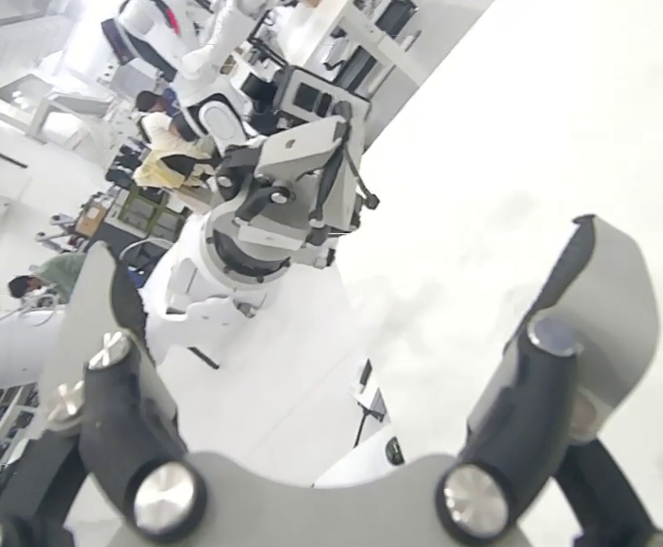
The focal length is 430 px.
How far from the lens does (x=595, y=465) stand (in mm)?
86

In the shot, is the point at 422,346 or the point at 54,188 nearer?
the point at 422,346

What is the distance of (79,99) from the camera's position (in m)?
4.63

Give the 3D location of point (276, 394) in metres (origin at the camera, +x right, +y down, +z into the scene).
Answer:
(-0.226, 0.523, 1.883)

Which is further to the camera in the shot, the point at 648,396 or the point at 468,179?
the point at 468,179

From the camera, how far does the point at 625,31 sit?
34.1 centimetres

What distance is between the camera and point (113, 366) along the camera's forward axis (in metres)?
0.09

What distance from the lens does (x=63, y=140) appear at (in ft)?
15.84

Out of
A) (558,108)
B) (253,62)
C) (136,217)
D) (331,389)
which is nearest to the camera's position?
(558,108)

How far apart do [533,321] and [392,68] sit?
2.49 metres

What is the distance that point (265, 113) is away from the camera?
10.090 feet

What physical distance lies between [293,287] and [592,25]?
185.1 cm

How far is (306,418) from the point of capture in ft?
5.37

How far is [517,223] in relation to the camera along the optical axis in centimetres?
36.0

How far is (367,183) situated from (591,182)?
0.32 metres

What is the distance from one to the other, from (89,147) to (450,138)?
224.17 inches

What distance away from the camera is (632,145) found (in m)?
0.30

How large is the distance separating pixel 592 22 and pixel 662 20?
0.07 m

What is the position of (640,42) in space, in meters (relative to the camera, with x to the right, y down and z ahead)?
(0.273, -0.204, 0.326)

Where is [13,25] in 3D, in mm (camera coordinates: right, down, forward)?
(-3746, -2950, 4446)

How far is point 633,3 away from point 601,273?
0.43 meters

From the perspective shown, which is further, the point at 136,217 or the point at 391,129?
the point at 136,217

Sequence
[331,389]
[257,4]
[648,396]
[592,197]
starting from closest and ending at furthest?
[648,396]
[592,197]
[257,4]
[331,389]
